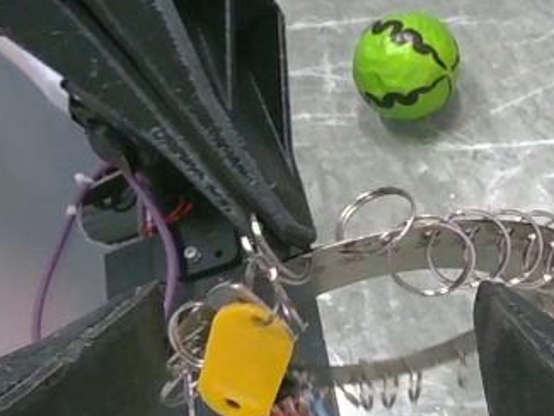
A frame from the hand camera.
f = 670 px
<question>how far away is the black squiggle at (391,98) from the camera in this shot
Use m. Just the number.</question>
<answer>0.501</answer>
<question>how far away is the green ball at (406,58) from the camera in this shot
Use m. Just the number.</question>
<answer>0.485</answer>
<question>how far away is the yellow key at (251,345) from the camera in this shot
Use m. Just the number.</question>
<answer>0.180</answer>
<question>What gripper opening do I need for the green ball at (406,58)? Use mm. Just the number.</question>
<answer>77</answer>
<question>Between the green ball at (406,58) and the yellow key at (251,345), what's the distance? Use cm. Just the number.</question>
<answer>34.7</answer>
